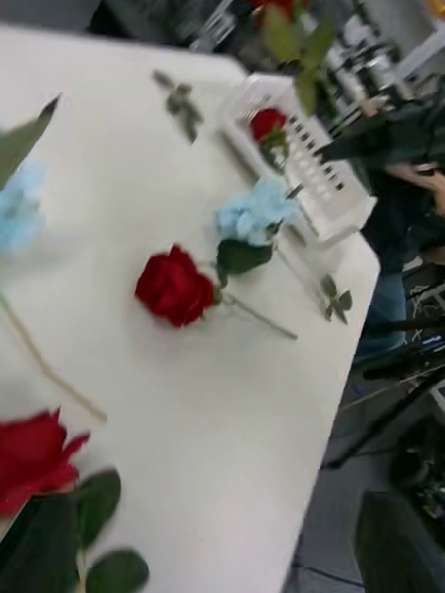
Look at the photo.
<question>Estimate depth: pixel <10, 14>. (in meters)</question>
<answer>1.816 m</answer>
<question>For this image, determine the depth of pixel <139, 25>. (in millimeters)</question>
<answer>2184 mm</answer>
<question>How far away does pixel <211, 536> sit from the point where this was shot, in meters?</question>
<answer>0.387 m</answer>
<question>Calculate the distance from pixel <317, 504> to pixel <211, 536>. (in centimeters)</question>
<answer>149.8 cm</answer>
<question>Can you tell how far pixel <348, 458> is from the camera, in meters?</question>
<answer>1.807 m</answer>
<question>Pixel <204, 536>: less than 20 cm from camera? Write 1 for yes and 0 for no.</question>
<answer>0</answer>
